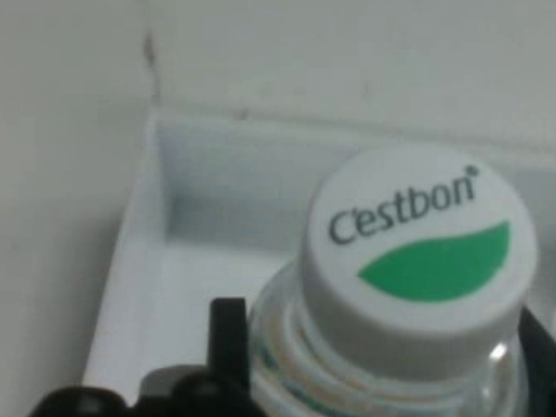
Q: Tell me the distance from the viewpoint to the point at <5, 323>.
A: about 17.2 inches
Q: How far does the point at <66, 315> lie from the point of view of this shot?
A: about 17.2 inches
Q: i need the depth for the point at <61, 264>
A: about 17.6 inches
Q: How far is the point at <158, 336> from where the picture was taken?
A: about 17.0 inches
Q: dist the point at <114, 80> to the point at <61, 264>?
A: about 3.9 inches
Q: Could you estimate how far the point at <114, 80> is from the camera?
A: about 19.1 inches
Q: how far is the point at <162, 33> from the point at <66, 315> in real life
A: about 6.0 inches
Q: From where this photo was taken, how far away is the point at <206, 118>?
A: about 18.7 inches
